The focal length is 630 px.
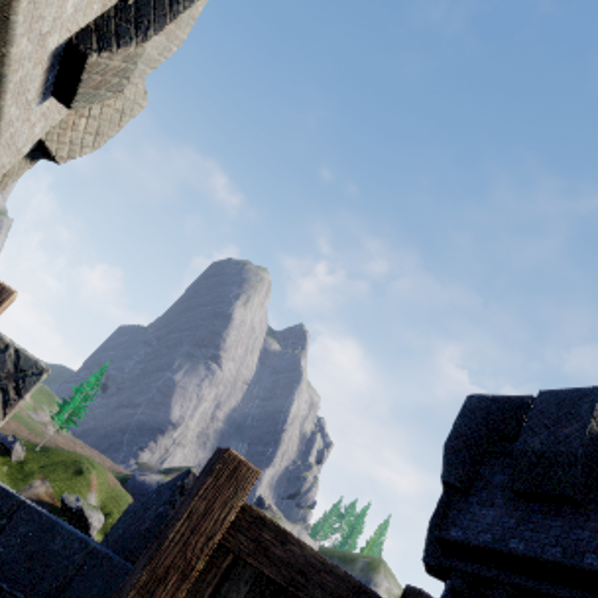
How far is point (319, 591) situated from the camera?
2.44 meters

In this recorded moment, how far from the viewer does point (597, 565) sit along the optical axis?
26.4ft

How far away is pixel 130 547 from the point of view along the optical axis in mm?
6574

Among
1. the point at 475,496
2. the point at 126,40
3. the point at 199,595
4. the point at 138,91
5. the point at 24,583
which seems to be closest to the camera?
the point at 199,595

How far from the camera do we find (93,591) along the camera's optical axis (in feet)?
18.9

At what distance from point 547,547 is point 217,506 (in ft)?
27.2

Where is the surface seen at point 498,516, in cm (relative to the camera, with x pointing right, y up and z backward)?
(338, -357, -1023)

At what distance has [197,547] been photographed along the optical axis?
89.2 inches

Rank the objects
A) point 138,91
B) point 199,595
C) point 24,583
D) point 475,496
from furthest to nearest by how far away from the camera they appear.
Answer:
point 475,496 > point 138,91 > point 24,583 > point 199,595

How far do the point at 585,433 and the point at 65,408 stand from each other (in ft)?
223

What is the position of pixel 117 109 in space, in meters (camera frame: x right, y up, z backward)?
(-2.64, 2.93, -10.04)

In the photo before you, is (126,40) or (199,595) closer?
(199,595)

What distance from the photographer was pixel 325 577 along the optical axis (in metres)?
2.46

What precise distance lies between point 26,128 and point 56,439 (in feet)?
275

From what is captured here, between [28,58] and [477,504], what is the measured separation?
932cm

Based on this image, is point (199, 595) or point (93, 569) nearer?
point (199, 595)

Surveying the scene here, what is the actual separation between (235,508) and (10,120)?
21.7ft

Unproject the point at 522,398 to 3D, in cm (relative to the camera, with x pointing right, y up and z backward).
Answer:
(446, -194, -1192)

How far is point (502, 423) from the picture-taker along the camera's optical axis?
11748 millimetres

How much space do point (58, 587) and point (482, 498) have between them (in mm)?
7371

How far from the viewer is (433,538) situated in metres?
11.2

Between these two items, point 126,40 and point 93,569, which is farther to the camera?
point 126,40

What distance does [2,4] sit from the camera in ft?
16.6
